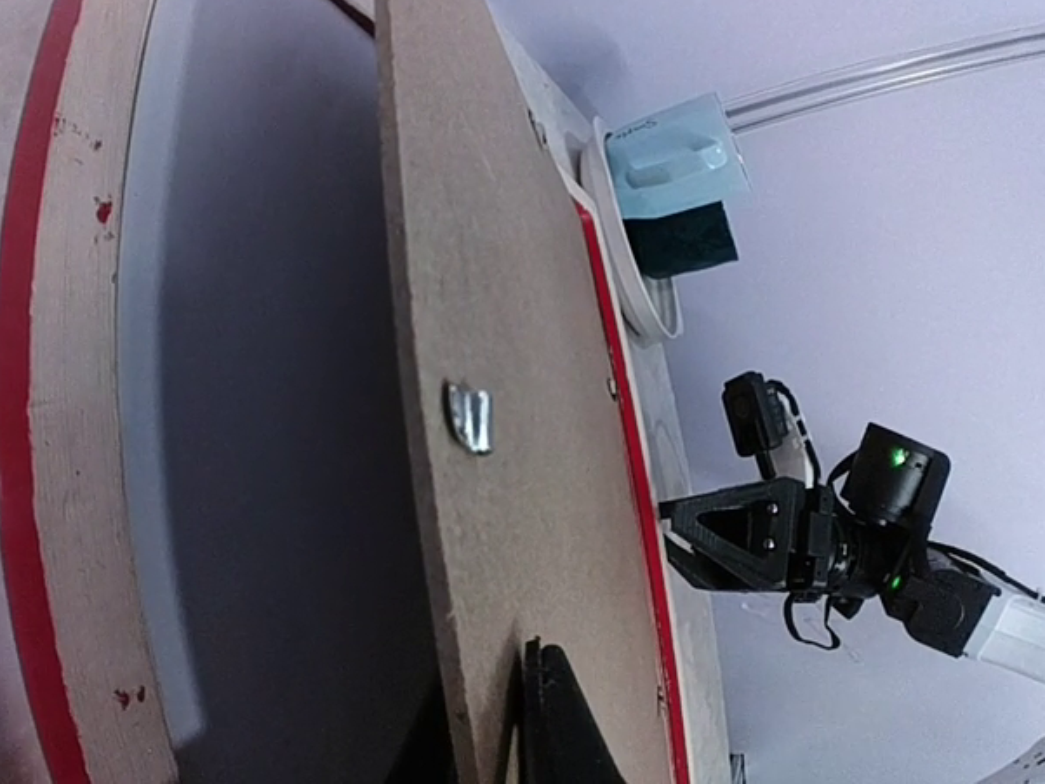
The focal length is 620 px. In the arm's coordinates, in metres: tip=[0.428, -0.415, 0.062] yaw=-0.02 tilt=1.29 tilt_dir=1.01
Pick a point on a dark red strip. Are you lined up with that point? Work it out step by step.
Dark red strip: pixel (33, 628)
Where the gripper would land if lowered straight down: (284, 667)
Gap right in the image: about -0.057 m
Gap up in the image: about -0.002 m
Image right, in the arm's axes = (cos(yaw), sin(yaw)) = (cos(-0.02), sin(-0.02)) = (1.000, -0.020)
Image up, in the arm's axes = (-sin(yaw), cos(yaw)) = (0.020, 1.000)
Move = gap right * image right + gap up * image up = -0.057 * (1.000, -0.020) + (-0.002) * (0.020, 1.000) = (-0.057, -0.001) m
Goal = tip + move = (0.428, -0.415) + (-0.057, -0.001) = (0.371, -0.416) m
Distance to move = sqrt((-0.057)^2 + (-0.001)^2) = 0.057 m
Lined up (within 0.02 m)? 0.057 >= 0.02, so no
